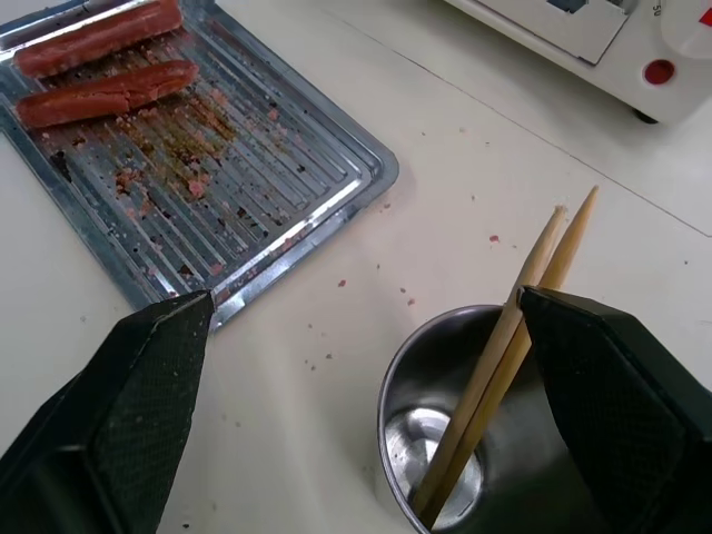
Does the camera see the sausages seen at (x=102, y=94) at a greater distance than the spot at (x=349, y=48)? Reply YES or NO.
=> NO.
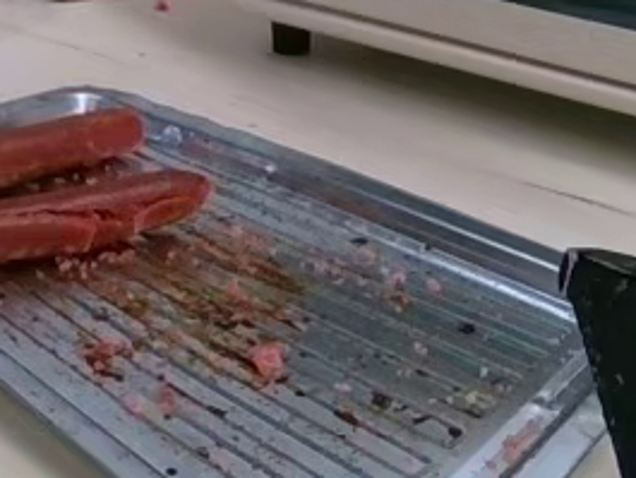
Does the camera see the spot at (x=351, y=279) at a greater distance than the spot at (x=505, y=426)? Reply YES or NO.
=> YES.
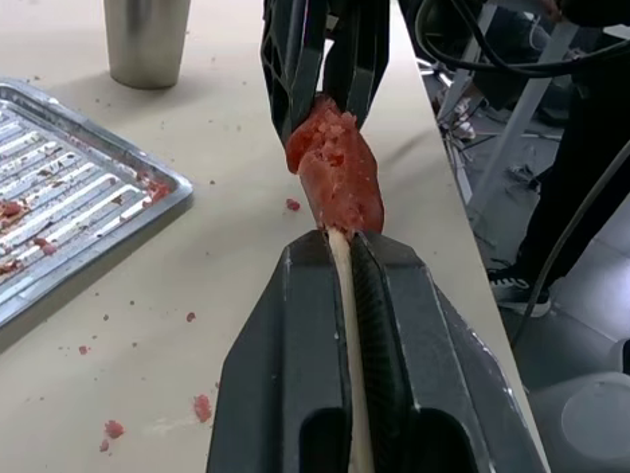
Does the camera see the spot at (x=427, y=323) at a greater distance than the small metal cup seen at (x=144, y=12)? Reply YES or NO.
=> NO.
